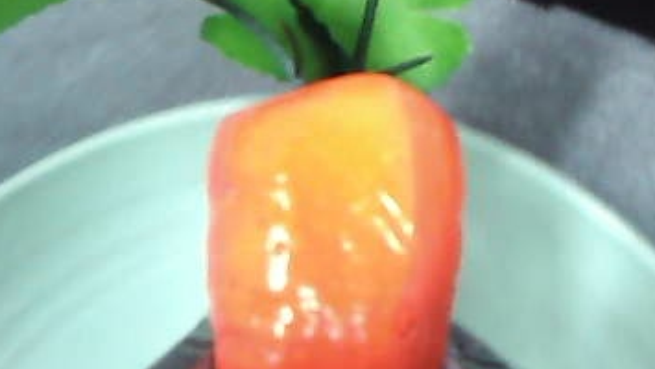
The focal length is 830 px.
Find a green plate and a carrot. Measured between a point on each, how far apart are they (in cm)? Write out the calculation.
Green plate: pixel (61, 283), depth ≈ 19.4 cm
Carrot: pixel (336, 181), depth ≈ 10.3 cm
Difference in the image plane ≈ 6.8 cm
Depth difference = 19.4 - 10.3 = 9.1 cm
Straight-line distance = √(difference in the image plane² + depth difference²) = √(6.8² + 9.1²) = 11.4 cm
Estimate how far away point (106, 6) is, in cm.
24.4
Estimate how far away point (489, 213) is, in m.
0.185
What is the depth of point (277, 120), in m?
0.109
